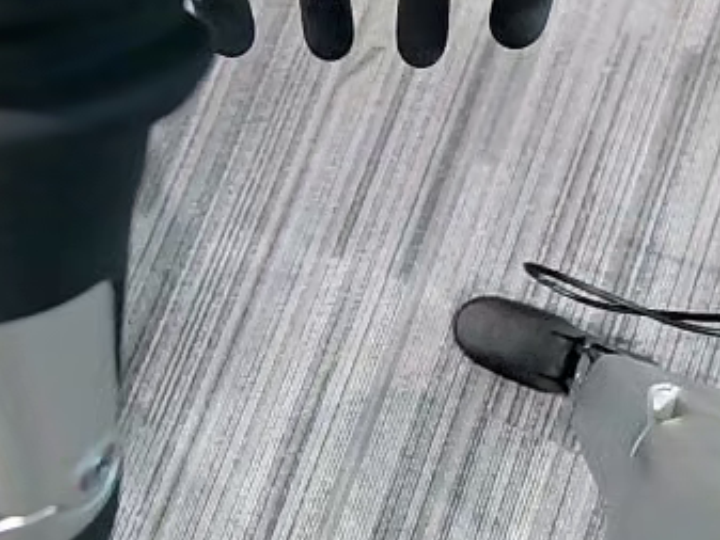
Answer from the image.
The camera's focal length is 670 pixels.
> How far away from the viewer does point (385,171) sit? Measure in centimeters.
About 63.8 cm from the camera.
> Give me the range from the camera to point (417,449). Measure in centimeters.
Looks like 60.5 cm.
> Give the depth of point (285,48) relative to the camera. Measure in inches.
About 26.4 in from the camera.
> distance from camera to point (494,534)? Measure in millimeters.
The depth is 587 mm.
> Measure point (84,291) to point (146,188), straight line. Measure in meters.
It's about 0.657 m.
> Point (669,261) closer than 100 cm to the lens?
yes
